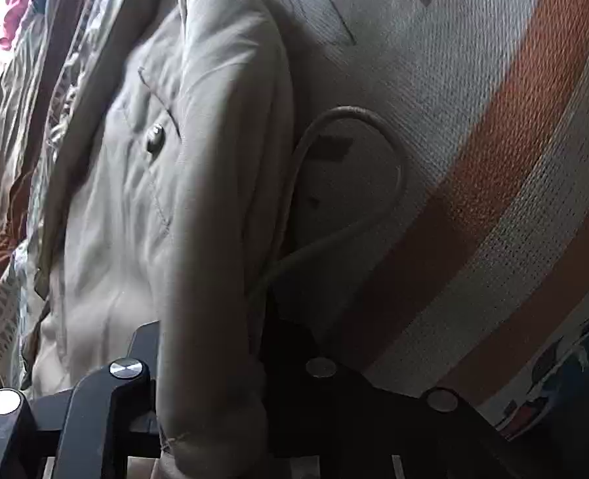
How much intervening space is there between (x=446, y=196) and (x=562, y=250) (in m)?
0.033

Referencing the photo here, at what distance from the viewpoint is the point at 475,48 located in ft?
0.310

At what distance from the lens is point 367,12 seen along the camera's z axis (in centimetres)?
12.2

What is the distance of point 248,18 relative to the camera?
99 millimetres

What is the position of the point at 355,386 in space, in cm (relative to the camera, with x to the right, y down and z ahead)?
(1.2, 2.8, 7.5)

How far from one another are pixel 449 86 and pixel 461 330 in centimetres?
6.1

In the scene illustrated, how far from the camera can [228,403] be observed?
66 mm

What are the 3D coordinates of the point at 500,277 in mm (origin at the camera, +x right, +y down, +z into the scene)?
(49, 10, 90)

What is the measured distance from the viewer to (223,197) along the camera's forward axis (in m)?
0.075

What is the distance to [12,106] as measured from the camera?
1235 millimetres

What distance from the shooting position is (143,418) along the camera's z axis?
6.9 cm

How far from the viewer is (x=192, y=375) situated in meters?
0.066

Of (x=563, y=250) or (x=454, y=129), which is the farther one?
(x=454, y=129)

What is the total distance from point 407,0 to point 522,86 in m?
0.049

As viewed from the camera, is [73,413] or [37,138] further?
[37,138]

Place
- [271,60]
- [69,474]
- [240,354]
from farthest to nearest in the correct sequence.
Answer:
1. [271,60]
2. [240,354]
3. [69,474]

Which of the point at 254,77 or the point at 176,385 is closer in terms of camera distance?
the point at 176,385

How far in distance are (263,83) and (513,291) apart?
0.242 feet

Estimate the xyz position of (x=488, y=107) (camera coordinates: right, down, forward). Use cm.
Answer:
(4.9, -3.1, 9.2)

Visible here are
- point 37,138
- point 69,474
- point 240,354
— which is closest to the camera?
point 69,474

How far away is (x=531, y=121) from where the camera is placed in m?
0.084

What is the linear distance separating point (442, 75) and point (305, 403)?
8.7cm

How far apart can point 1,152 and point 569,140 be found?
5.227 feet
